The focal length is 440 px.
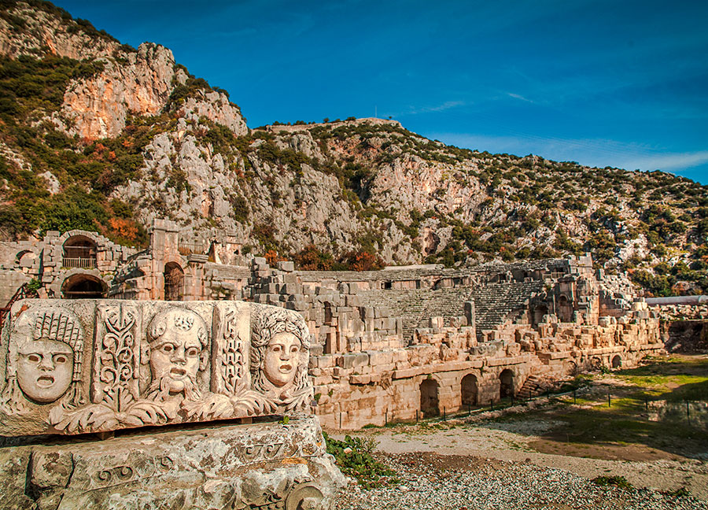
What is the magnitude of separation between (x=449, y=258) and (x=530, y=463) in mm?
49138

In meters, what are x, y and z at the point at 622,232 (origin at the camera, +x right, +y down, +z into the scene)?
(33.06, -2.76, 54.03)

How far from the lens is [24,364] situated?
3.69m

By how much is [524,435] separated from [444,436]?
1.66 metres

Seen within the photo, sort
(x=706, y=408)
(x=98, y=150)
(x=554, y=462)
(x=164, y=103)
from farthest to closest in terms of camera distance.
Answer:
(x=164, y=103) > (x=98, y=150) > (x=706, y=408) > (x=554, y=462)

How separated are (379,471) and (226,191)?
139 ft

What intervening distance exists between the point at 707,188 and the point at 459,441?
2843 inches

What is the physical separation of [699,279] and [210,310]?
51406mm

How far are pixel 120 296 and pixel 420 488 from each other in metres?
15.3

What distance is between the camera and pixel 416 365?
1177 cm

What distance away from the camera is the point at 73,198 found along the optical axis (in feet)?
109

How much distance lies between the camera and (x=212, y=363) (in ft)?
14.6

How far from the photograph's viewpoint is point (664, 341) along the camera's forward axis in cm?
2247

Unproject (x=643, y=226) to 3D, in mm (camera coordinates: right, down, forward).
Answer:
(35488, -3515, 53750)

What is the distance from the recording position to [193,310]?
4527 mm

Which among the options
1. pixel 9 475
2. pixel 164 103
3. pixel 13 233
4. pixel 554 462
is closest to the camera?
pixel 9 475

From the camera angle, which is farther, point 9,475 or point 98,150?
point 98,150

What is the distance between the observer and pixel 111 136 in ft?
142

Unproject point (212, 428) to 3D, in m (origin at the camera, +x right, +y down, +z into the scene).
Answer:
(-1.42, 1.74, 4.39)

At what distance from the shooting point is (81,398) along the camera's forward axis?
3.95 metres

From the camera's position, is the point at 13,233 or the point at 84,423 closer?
the point at 84,423

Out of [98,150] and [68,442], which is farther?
[98,150]

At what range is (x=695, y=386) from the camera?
13062 mm
